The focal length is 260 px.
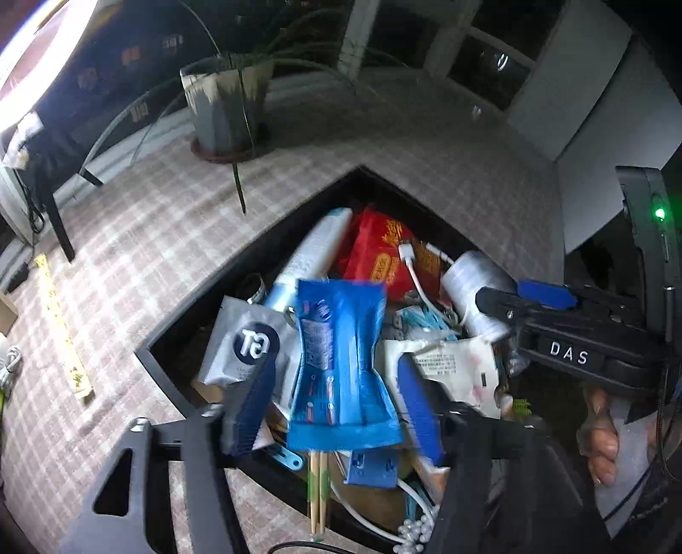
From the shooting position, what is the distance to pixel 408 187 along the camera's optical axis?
0.38 metres

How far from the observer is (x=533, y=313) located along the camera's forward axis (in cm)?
11.2

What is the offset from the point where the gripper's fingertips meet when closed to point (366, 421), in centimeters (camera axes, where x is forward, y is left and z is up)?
(0.9, -1.8, -4.4)

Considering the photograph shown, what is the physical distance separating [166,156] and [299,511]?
0.49 meters

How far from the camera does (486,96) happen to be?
88.1 cm

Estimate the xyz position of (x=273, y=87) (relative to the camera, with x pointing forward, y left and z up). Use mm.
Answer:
(476, 151, 471)

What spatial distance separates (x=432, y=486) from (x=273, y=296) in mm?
196

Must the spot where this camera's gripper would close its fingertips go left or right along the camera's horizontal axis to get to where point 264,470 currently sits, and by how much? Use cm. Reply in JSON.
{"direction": "left", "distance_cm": 4.9}

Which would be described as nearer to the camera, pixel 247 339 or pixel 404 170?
pixel 247 339

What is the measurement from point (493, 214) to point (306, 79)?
0.56 m

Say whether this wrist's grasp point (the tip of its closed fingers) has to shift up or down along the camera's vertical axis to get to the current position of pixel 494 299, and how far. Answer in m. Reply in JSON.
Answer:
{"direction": "up", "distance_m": 0.026}

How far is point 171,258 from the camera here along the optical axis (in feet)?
0.82

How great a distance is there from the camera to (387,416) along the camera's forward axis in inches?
5.56

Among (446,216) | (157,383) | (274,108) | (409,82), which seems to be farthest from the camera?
(409,82)

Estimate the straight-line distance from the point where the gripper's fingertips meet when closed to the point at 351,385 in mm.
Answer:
35

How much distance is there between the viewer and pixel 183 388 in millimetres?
170

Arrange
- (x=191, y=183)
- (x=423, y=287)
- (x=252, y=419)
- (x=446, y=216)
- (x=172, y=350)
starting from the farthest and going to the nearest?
(x=446, y=216) → (x=191, y=183) → (x=423, y=287) → (x=172, y=350) → (x=252, y=419)

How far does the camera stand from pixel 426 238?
1.006ft

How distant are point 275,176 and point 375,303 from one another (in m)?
0.25

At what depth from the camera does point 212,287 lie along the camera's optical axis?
0.20 meters

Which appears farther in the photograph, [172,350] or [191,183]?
[191,183]

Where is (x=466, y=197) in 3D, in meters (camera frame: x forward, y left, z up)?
(0.408, -0.230, 0.160)

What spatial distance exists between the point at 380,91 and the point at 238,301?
73.0cm

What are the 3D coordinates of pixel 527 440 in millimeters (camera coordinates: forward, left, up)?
(55, -60, -48)

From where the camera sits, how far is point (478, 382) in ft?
0.48

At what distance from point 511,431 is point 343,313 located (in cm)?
13.0

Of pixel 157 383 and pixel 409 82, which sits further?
pixel 409 82
